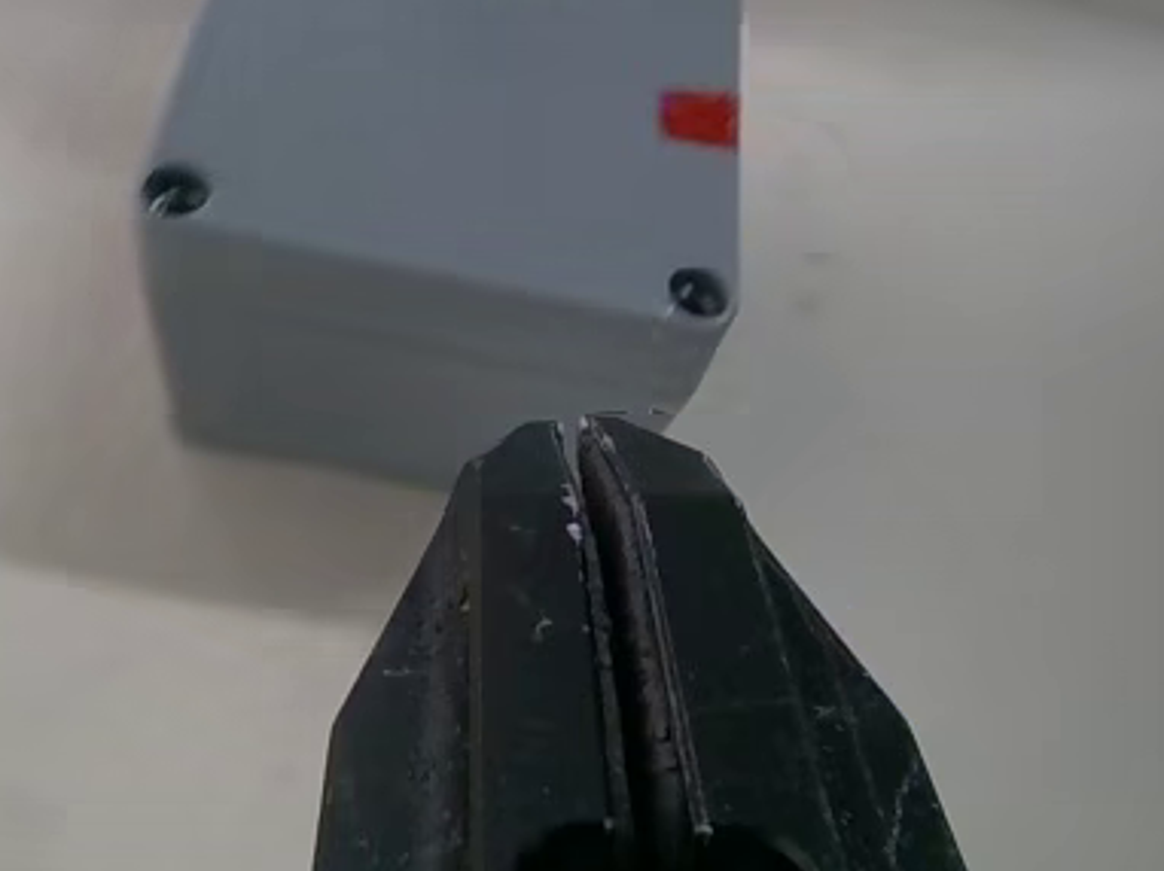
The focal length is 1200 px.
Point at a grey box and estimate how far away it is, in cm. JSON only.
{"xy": [440, 184], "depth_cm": 14.3}
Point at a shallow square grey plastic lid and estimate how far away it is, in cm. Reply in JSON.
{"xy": [440, 47], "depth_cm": 15.4}
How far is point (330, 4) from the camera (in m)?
0.16
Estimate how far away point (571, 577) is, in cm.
7.2
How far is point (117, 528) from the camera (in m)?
0.17
